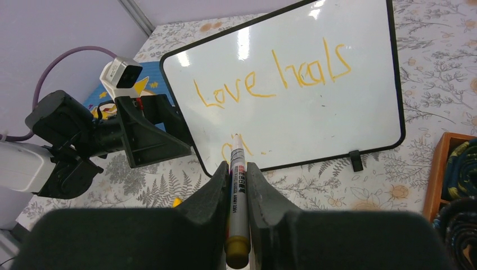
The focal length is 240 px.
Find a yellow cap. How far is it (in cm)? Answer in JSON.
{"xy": [237, 244], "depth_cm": 8.5}
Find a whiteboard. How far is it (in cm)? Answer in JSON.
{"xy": [287, 81], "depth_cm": 31.9}
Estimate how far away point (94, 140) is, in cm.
35.5
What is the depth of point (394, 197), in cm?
32.0
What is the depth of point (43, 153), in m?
0.338
